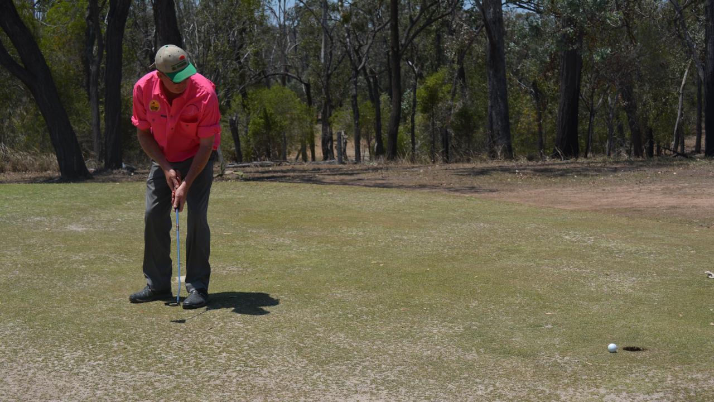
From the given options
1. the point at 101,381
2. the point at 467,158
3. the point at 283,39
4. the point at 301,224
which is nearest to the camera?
the point at 101,381

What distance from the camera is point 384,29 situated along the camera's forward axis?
4991 cm

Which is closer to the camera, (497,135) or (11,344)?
(11,344)

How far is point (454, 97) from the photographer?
39719mm

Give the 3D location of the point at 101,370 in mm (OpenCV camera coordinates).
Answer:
(-1520, 1006, 4781)

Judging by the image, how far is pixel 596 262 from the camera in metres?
8.12

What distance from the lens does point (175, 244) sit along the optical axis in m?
9.27

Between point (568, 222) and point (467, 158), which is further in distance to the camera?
point (467, 158)

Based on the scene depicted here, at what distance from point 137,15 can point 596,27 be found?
91.0 feet

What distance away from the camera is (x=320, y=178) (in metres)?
19.7

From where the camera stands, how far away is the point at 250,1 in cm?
4212

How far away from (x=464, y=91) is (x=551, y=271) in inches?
1280

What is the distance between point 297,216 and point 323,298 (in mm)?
5163

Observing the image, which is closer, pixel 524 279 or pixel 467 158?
pixel 524 279

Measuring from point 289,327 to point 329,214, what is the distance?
6.27 metres

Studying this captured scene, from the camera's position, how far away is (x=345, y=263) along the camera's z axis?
805 cm

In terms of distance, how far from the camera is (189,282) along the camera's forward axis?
6.32 metres

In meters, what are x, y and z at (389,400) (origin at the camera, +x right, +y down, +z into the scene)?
(0.17, 1.08, 4.38)

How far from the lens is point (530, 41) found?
31844mm

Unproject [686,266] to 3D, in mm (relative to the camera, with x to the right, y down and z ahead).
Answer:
(3236, 637, 7891)

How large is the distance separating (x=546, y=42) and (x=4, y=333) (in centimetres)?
2737

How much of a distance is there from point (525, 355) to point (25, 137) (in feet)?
97.7

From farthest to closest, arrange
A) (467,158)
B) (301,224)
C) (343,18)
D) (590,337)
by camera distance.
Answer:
(343,18) > (467,158) > (301,224) > (590,337)
